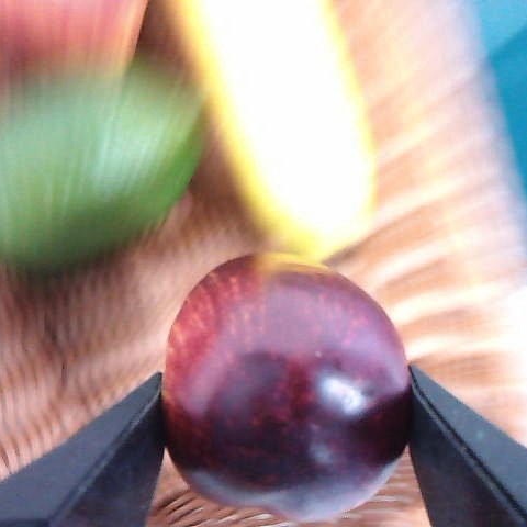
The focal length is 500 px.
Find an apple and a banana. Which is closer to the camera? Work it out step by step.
Apple: at (38, 33), depth ≈ 14.9 cm
Banana: at (273, 120), depth ≈ 17.1 cm
Comparison: 14.9 < 17.1
Answer: apple
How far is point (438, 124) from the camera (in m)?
0.191
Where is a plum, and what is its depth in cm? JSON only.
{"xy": [288, 383], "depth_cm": 9.4}
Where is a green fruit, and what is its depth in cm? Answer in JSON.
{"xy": [66, 170], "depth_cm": 14.9}
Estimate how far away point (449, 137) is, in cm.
19.2
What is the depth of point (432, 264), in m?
0.195
